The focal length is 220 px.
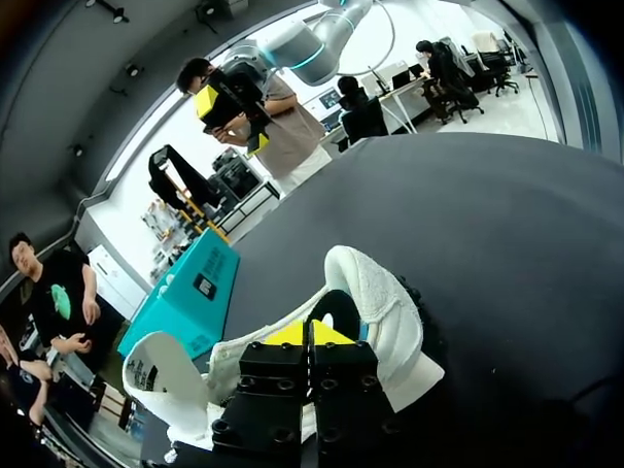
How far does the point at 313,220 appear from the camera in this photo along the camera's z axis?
515mm

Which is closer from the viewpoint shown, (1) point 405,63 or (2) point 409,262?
(2) point 409,262

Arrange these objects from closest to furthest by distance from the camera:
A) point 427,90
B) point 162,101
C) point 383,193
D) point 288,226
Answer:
point 383,193
point 288,226
point 162,101
point 427,90

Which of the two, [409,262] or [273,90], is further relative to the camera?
[273,90]

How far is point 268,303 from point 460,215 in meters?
0.323

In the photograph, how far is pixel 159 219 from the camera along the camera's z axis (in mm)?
2760

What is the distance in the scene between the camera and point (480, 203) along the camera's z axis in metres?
0.209

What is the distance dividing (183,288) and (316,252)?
266mm

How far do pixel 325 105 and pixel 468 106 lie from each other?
83.51 inches

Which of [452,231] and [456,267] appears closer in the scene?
[456,267]

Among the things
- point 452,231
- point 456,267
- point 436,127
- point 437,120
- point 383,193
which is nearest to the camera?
point 456,267

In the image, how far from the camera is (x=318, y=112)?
2.691 m

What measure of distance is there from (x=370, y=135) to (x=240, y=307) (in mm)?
2040

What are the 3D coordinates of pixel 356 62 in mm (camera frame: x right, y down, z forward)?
(705, -2680, 2566)

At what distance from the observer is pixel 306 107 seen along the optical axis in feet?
8.673

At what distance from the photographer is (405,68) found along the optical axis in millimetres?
2553

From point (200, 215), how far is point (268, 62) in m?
2.464

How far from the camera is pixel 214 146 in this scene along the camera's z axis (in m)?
2.608

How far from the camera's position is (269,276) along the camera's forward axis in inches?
17.06

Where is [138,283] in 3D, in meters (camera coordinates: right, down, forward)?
(-2.540, 0.719, 2.378)

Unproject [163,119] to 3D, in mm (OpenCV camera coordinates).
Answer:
(-2178, -1707, 2315)

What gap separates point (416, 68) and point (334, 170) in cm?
317.9

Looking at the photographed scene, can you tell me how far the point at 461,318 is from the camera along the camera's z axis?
0.140m
